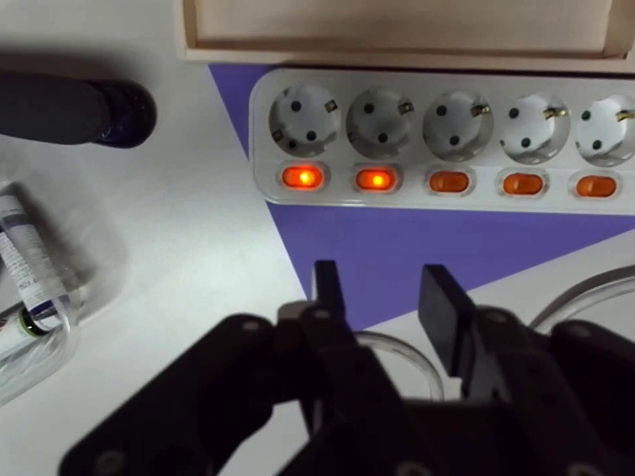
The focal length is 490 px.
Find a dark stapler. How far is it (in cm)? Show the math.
Pixel: (28, 106)
Edge pixels: (17, 138), (24, 72)
Size in the image = √((24 − 17)² + (138 − 72)²) = 66 px
Physical size ≈ 3.4 cm
Depth = focal length × physical size / size in the image = 490 × 3.4 / 66 = 25.2 cm
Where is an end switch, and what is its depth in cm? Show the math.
Pixel: (301, 176)
Edge pixels: (282, 177), (323, 177)
Size in the image = 323 − 282 = 41 px
Physical size ≈ 2.4 cm
Depth = focal length × physical size / size in the image = 490 × 2.4 / 41 = 28.7 cm
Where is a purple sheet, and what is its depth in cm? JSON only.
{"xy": [399, 238], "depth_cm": 32.2}
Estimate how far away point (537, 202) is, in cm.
28.0
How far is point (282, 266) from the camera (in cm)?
32.8
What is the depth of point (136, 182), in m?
0.313
